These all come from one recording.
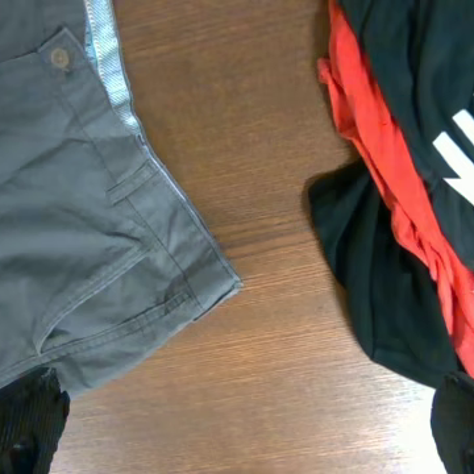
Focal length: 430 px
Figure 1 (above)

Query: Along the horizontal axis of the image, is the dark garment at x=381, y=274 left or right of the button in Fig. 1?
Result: Right
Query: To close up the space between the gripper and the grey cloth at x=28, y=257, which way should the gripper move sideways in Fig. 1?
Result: Left
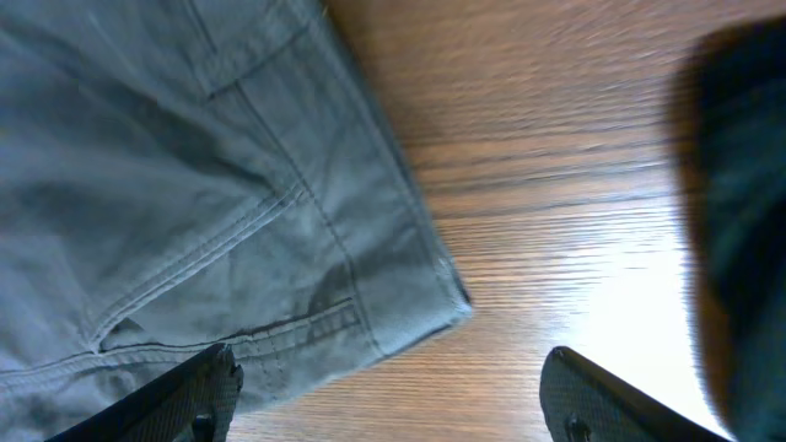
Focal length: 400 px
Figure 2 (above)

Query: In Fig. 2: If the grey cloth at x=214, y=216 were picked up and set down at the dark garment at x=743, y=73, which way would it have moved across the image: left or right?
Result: Right
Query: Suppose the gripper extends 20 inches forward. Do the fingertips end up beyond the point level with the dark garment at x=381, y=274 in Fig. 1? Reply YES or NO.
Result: YES
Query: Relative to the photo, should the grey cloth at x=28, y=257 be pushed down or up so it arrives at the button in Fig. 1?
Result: Up
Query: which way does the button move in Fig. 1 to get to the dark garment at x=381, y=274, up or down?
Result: Down
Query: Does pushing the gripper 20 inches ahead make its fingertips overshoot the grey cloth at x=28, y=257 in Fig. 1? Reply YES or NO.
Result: YES
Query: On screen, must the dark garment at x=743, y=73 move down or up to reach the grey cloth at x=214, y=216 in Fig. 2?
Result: Down
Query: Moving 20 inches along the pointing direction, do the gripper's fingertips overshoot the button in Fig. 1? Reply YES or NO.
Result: YES
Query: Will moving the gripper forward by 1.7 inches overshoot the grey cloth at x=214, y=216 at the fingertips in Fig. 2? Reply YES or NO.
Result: NO
